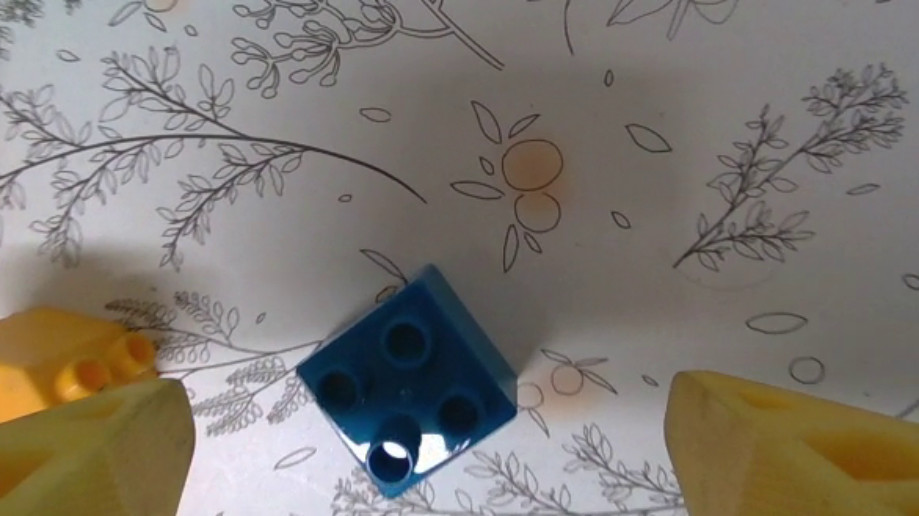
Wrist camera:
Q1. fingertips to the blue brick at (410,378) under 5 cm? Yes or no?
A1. Yes

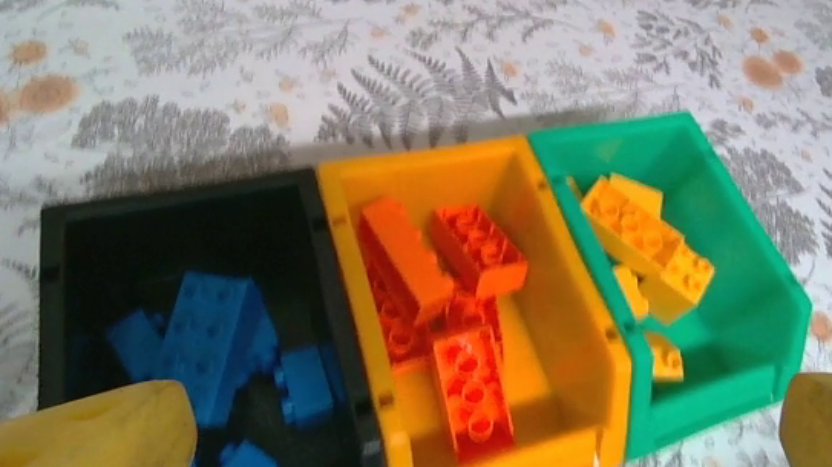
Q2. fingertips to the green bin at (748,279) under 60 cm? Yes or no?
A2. Yes

